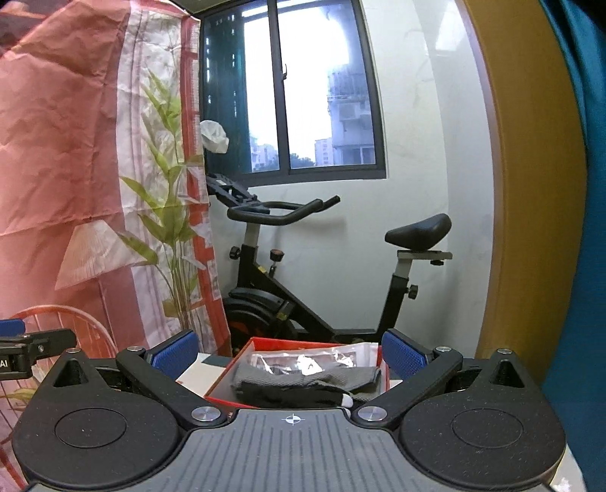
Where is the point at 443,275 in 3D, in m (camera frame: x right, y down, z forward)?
(0.697, 0.054, 1.162)

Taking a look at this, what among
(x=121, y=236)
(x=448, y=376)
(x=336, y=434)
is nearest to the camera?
(x=336, y=434)

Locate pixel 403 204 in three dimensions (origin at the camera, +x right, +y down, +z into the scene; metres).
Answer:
(0.488, -0.258, 1.145)

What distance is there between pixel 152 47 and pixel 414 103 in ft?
3.444

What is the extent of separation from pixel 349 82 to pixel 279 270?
103.3cm

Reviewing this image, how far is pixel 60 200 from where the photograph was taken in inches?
16.17

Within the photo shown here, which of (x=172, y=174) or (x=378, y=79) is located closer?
(x=172, y=174)

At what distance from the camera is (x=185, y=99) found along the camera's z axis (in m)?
0.772

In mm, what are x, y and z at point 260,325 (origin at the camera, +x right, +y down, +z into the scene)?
(-128, 250, 1128)

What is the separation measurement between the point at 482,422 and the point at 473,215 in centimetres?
93.0

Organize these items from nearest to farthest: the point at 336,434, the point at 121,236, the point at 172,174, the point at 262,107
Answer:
the point at 336,434, the point at 121,236, the point at 172,174, the point at 262,107

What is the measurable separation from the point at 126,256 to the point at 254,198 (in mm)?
610

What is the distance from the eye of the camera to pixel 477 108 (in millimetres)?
595

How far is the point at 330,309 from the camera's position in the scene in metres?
1.348

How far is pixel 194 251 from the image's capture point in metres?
0.879

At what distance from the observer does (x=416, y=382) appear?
7.3cm

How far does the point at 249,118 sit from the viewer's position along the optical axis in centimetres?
141.5

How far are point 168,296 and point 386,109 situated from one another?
1.132 m

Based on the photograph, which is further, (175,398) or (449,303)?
(449,303)

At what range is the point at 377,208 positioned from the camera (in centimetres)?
118.5

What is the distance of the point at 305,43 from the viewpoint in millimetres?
1195

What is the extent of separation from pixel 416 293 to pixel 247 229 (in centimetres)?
66.8

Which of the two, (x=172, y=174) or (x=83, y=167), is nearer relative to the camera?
(x=83, y=167)
